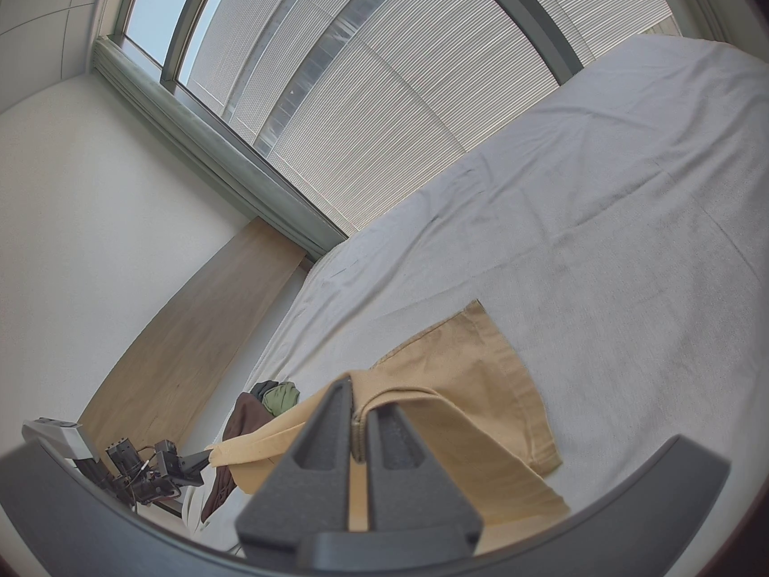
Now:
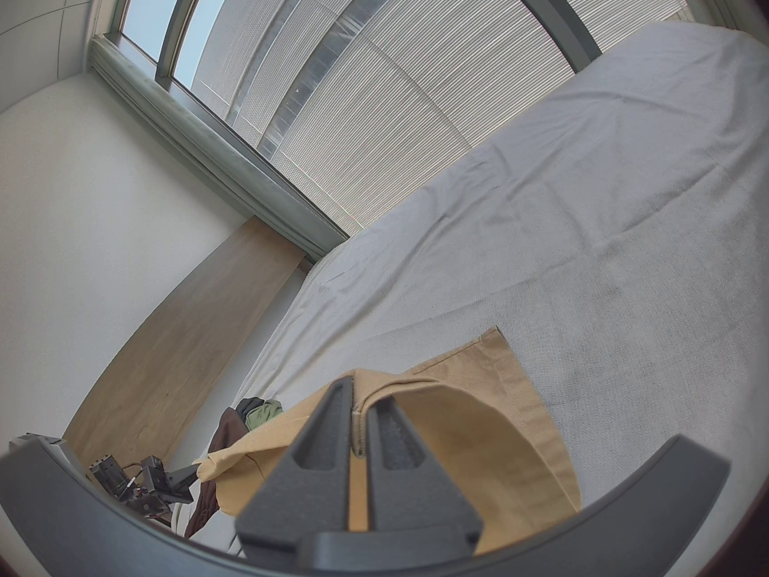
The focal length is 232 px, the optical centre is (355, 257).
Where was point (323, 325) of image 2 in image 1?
[330, 314]
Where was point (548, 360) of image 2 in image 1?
[515, 319]
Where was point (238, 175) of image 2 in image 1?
[242, 177]
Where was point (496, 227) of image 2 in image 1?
[479, 225]
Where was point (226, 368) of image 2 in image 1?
[234, 360]
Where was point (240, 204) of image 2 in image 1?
[244, 205]
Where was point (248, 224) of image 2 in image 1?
[252, 224]
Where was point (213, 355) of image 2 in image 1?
[221, 347]
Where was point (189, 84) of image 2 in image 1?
[188, 85]
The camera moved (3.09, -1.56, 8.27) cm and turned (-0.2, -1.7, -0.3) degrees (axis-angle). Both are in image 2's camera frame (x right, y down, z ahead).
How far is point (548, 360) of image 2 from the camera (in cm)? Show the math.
Same point in image 1: (515, 319)
Lens distortion: too large to triangulate
Depth by eye ≈ 16.3 cm
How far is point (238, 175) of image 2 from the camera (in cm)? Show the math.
Same point in image 1: (242, 177)
Lens distortion: too large to triangulate
Depth by eye ≈ 109.4 cm
